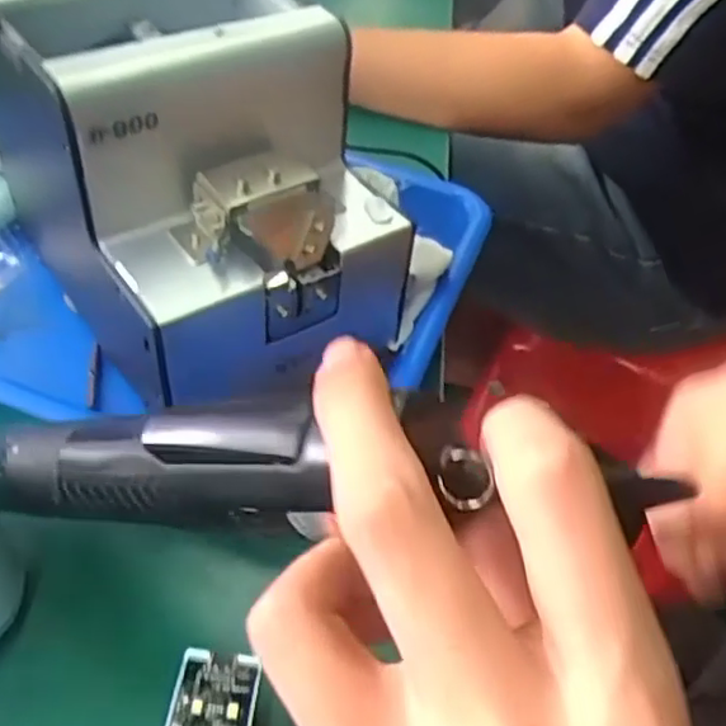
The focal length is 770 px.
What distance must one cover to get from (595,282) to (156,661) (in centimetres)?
54.9

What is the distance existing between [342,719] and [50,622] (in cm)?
18.2

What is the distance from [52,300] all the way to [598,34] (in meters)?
0.390

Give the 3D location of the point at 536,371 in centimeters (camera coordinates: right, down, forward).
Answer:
(19.0, 0.9, 84.8)

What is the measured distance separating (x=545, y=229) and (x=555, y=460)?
596 mm

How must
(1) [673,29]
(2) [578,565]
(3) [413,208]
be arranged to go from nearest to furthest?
(2) [578,565], (3) [413,208], (1) [673,29]

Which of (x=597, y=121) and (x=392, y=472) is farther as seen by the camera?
(x=597, y=121)

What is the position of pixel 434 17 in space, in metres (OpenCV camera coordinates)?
(0.089, -0.431, 0.956)

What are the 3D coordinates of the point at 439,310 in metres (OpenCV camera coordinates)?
(0.038, -0.026, 0.385)

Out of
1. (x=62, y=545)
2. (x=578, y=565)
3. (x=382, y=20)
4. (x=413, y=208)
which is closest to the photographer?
(x=578, y=565)

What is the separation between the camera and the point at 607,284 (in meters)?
0.715

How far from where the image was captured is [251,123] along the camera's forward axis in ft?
1.061

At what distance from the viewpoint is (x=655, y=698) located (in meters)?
0.138

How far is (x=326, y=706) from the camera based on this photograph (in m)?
0.154

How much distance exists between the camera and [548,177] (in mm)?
680

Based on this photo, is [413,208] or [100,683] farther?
[413,208]

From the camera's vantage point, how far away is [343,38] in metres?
0.320

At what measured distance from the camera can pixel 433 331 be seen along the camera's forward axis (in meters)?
0.381

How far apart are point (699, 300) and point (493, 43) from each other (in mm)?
310

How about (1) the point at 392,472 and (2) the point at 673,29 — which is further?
(2) the point at 673,29

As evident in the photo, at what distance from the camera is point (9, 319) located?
15.39 inches

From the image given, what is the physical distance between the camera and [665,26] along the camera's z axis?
509mm

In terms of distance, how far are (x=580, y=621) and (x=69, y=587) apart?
0.225 metres
